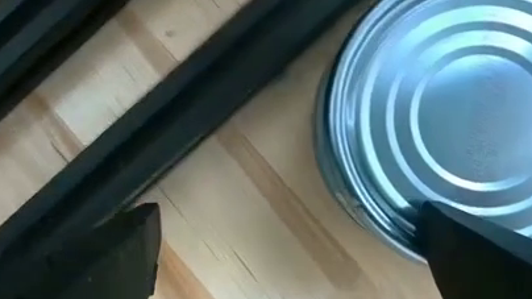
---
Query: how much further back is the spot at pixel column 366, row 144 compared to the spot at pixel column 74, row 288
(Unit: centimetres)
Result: about 4.0 cm
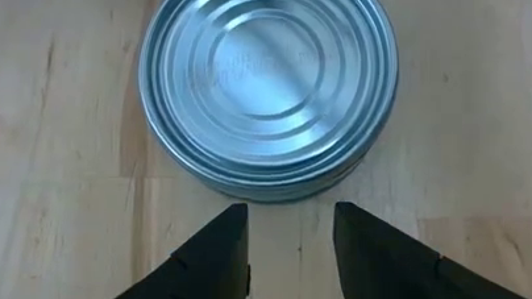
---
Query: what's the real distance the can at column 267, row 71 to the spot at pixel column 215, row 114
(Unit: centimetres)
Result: about 2.1 cm
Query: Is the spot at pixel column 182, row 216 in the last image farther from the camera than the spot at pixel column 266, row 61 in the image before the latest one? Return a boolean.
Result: true
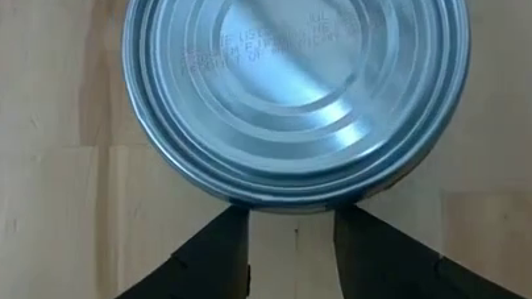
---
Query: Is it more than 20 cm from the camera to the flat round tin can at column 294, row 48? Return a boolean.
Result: false
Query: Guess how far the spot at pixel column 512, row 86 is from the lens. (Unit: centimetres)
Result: about 12.6 cm
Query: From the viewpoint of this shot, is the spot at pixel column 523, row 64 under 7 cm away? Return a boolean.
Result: false
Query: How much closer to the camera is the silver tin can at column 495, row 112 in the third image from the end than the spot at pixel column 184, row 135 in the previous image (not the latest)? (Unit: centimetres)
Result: 2.4 cm
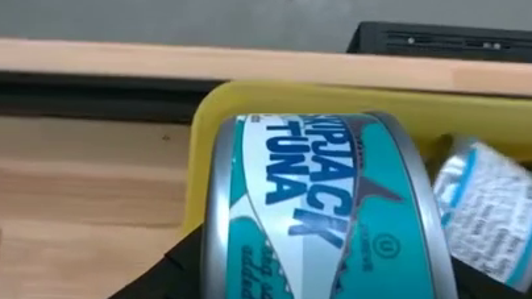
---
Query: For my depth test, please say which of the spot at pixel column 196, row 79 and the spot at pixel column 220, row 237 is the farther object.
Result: the spot at pixel column 196, row 79
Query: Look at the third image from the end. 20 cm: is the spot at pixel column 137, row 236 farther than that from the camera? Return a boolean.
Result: false
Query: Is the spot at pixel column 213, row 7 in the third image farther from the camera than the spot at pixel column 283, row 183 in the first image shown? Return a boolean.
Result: false
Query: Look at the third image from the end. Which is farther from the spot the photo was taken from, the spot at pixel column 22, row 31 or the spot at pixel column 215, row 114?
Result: the spot at pixel column 22, row 31
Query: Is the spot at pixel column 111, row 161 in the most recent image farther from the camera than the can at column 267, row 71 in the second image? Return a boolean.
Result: true
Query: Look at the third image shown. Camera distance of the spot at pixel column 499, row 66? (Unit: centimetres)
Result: about 12.7 cm
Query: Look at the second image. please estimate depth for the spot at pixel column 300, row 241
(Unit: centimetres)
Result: about 15.2 cm
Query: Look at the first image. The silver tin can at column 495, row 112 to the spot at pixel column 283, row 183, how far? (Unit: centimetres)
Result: about 6.4 cm
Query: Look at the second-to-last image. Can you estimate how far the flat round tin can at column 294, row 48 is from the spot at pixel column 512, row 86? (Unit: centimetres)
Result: about 7.2 cm
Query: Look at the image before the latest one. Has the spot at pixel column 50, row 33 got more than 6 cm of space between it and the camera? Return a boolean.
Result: true
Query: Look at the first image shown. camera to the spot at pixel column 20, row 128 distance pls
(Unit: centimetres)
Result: about 14.3 cm
